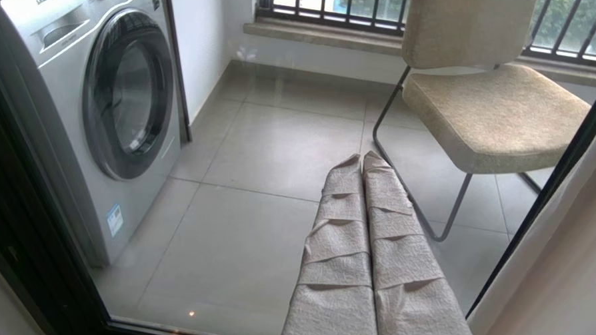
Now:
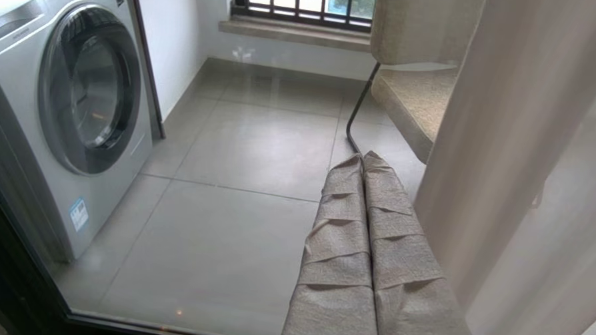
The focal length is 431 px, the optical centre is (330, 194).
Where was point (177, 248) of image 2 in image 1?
[210, 253]
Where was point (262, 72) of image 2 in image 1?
[286, 75]
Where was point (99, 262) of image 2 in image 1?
[132, 267]
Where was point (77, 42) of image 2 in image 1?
[118, 48]
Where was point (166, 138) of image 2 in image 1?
[192, 141]
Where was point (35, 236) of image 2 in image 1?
[75, 242]
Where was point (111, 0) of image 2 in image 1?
[148, 4]
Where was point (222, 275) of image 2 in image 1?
[256, 281]
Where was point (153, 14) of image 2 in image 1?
[184, 17]
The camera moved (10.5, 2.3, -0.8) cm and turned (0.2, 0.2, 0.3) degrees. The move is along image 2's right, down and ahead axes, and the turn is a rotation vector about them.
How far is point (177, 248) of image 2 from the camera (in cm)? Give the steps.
In image 1: (210, 253)
Lens distortion: small
Corrected for the turn = (210, 253) rotated by (-0.2, -0.2, -0.3) degrees = (209, 255)
Disparity in x = 209 - 177 = 32 px
Pixels from centre = 209 - 330 = -121 px
Depth = (focal length * move right - pixels from centre * move ahead) / disparity = (431 * 10.5 - (-121) * (-0.8)) / 32 = (4525.5 - 96.8) / 32 = 4428.7 / 32 = 138.4 cm
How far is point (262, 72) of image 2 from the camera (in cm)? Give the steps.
In image 1: (286, 75)
Lens distortion: small
Corrected for the turn = (286, 75) rotated by (-0.2, -0.2, -0.3) degrees = (284, 77)
Disparity in x = 284 - 262 = 22 px
Pixels from centre = 284 - 330 = -46 px
Depth = (focal length * move right - pixels from centre * move ahead) / disparity = (431 * 10.5 - (-46) * (-0.8)) / 22 = (4525.5 - 36.8) / 22 = 4488.7 / 22 = 204.0 cm
